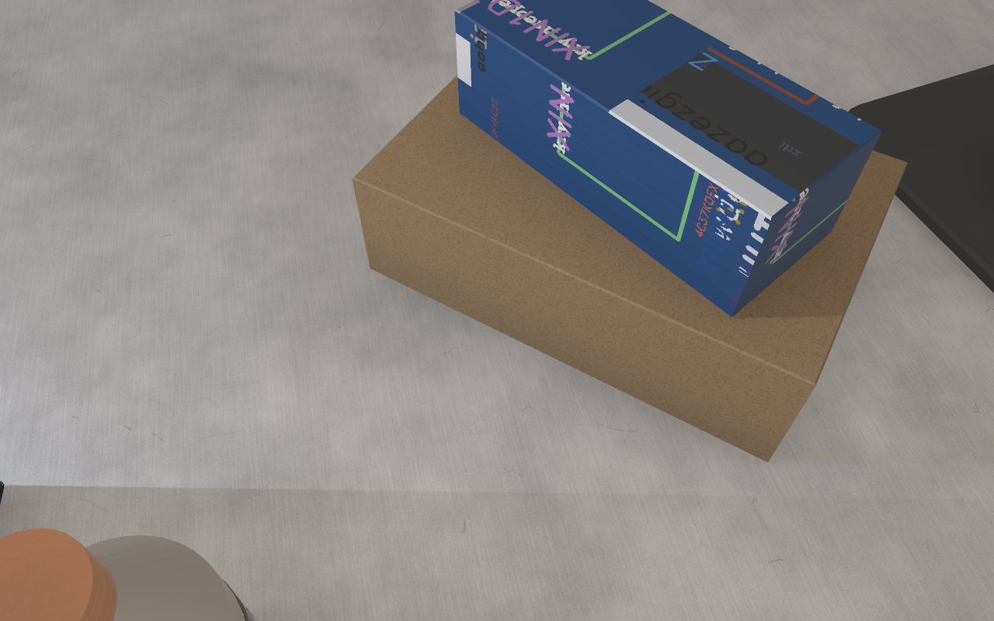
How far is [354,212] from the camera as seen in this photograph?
0.435 metres

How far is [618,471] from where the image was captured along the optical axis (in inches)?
13.47

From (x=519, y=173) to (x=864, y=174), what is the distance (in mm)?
158

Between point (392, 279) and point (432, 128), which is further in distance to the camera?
point (392, 279)

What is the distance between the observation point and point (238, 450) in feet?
1.142

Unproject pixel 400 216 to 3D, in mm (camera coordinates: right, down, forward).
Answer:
(-44, -43, 360)

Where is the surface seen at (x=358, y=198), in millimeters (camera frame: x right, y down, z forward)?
(-65, -53, 368)

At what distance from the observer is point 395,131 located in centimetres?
47.6

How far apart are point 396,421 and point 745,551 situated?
0.522 ft

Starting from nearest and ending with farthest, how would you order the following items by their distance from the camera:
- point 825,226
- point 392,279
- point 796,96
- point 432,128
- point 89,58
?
point 796,96 → point 825,226 → point 432,128 → point 392,279 → point 89,58

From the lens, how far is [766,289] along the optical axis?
31.9cm

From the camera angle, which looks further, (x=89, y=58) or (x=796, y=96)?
(x=89, y=58)

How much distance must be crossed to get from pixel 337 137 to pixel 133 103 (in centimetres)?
13.5

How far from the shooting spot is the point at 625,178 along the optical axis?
1.028 feet

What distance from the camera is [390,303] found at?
15.65 inches

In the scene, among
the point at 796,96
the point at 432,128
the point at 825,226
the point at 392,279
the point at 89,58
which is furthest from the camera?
the point at 89,58

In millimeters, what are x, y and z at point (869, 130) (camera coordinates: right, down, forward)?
(139, -67, 292)

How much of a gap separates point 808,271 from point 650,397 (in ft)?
0.285

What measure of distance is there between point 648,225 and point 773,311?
0.198 ft

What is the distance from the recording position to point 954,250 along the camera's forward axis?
1.360ft

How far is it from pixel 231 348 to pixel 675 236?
0.217m

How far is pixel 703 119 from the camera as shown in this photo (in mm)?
296

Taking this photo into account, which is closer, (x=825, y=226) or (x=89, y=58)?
(x=825, y=226)
